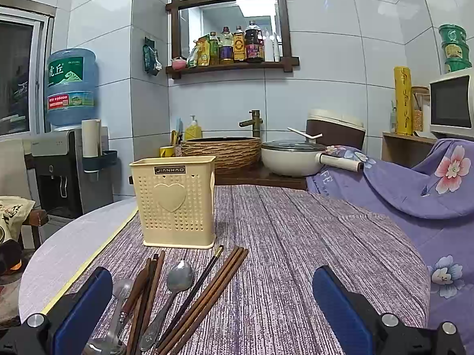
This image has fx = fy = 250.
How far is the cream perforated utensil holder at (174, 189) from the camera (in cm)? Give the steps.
True size ≈ 13.5 cm
Edge pixels: (137, 202), (213, 202)
Size in pixels = 213 - 137 = 76 px
Distance = focal length × true size / size in pixels = 250 × 13.5 / 76 = 44.4 cm
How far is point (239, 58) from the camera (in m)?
1.200
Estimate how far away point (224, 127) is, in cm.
141.5
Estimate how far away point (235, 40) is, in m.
1.173
